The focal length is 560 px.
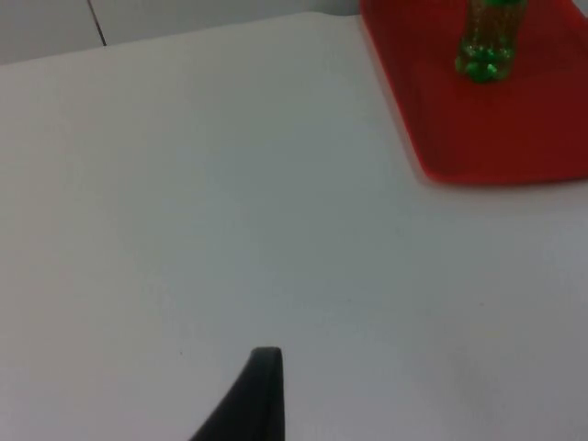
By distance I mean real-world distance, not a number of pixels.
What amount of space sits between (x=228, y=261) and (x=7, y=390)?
7.48 inches

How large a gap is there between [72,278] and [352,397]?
0.25m

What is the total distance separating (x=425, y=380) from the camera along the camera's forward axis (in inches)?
16.05

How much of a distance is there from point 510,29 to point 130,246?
1.415 ft

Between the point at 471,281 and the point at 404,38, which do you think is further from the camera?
the point at 404,38

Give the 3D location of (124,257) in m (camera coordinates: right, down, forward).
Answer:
(-0.150, 0.023, 0.491)

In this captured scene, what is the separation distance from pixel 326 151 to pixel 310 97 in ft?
0.29

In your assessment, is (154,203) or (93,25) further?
(93,25)

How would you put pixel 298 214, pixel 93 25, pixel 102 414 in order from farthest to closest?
pixel 93 25 → pixel 298 214 → pixel 102 414

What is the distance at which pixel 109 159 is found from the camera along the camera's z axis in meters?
0.57

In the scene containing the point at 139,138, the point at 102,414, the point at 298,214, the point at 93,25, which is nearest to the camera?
the point at 102,414

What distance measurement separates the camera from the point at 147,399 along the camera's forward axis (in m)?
0.41

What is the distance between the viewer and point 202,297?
46.1 cm

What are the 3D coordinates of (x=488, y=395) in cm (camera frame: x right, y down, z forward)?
(13.4, 11.6, 39.9)

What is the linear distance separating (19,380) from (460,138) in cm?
44.5

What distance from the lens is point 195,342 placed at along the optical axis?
1.429ft

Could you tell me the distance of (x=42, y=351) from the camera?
43.6cm

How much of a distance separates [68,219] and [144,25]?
0.979 ft

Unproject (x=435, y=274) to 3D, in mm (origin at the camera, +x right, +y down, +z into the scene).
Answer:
(114, 36, 466)

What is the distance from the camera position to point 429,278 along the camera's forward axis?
18.24 inches

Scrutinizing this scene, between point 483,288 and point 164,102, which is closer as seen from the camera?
point 483,288

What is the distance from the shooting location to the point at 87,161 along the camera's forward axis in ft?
1.87

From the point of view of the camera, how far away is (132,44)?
0.70 m
